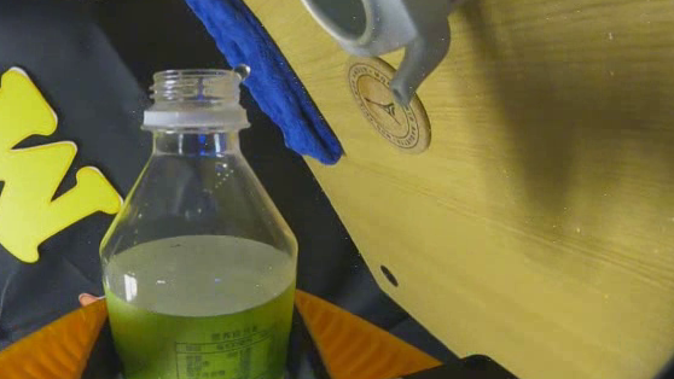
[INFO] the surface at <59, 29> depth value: 44.5cm
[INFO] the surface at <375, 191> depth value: 50.9cm
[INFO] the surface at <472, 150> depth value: 24.7cm
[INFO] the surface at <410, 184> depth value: 38.8cm
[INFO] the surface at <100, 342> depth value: 9.3cm
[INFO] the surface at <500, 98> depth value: 18.8cm
